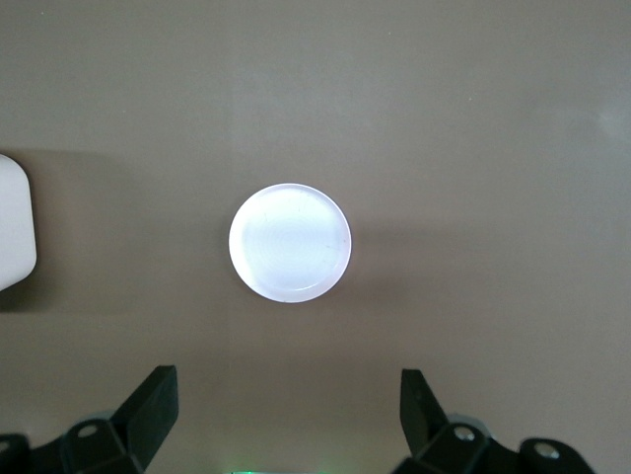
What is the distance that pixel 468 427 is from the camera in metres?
0.110

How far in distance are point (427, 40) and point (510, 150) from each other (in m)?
0.203

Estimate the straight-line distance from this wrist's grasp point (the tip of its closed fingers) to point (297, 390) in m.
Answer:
0.524

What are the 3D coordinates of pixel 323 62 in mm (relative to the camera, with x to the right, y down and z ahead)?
(8, -253, 545)

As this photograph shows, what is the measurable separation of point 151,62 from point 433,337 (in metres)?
0.604

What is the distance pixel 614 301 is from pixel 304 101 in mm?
595

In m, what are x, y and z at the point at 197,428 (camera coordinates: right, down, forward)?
(-0.210, 0.330, 0.662)

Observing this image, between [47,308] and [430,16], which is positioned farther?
[47,308]

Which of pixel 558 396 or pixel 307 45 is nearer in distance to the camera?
pixel 307 45

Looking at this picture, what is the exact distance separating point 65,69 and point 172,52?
0.515 feet

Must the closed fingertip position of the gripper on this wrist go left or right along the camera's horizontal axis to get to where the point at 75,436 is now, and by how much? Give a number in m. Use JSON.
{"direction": "left", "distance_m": 0.055}

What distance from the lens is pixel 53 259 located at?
0.601 metres

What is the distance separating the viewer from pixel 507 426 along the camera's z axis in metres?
0.664

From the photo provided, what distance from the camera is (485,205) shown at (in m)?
0.588

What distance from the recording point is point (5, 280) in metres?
0.529

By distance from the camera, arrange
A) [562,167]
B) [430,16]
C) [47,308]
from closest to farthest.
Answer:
1. [430,16]
2. [562,167]
3. [47,308]

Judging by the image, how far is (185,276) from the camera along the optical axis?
60.8 centimetres

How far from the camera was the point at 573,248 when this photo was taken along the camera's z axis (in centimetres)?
60.2

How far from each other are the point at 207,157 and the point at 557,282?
1.929ft

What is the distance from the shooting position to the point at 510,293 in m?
0.617

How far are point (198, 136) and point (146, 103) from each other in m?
0.088

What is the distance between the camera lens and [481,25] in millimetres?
536

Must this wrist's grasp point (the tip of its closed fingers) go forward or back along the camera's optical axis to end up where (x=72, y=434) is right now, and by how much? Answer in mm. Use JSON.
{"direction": "back", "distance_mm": 56}

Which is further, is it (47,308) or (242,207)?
(47,308)

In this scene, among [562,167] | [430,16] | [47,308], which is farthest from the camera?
[47,308]

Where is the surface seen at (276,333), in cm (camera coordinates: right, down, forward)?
(-6.8, 15.5, 62.7)

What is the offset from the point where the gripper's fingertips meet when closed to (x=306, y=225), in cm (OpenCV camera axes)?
(-0.8, -8.0, 42.7)
